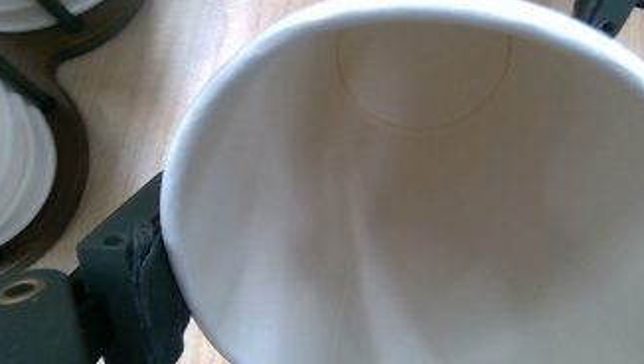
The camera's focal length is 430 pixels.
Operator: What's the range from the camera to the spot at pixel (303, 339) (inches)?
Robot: ~3.1 inches
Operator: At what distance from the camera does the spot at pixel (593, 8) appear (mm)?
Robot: ~113 millimeters
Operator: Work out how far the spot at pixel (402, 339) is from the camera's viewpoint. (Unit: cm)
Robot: ~8.3 centimeters
